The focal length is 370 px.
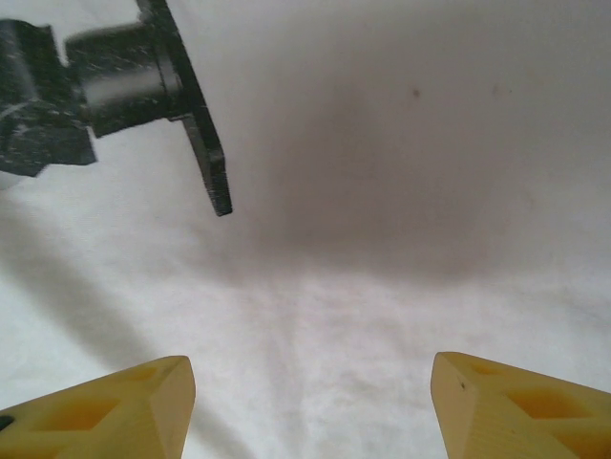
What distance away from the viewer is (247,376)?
150 millimetres

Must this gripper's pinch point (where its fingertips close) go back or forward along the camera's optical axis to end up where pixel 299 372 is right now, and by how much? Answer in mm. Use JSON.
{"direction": "forward", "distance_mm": 57}

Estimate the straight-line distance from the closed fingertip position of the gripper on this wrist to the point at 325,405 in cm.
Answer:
6.8

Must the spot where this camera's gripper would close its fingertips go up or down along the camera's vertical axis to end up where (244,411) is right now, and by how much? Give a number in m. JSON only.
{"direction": "down", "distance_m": 0.039}

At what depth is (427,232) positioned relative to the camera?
5.69 inches

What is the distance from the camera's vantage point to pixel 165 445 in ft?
0.253

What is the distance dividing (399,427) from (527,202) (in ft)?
0.338

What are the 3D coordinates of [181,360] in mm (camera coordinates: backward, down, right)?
(-87, 31, -30)

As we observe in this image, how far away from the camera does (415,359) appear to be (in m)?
0.148

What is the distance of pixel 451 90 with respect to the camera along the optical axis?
14.0cm

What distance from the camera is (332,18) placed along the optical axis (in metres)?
0.139

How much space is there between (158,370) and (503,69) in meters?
0.152

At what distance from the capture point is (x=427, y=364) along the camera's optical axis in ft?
0.487

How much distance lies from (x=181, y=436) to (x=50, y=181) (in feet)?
0.380

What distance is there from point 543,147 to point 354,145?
0.072 m

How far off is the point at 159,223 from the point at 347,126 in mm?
82

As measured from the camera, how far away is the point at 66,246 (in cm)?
14.8

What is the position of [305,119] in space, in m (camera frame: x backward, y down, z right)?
(-0.142, -0.042, -0.001)

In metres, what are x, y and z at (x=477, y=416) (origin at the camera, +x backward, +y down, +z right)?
(-0.071, 0.036, 0.033)

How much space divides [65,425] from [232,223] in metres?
0.088

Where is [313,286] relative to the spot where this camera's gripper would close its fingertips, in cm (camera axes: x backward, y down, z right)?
(-5.4, -1.3, 0.1)

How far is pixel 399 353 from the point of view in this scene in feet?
0.487
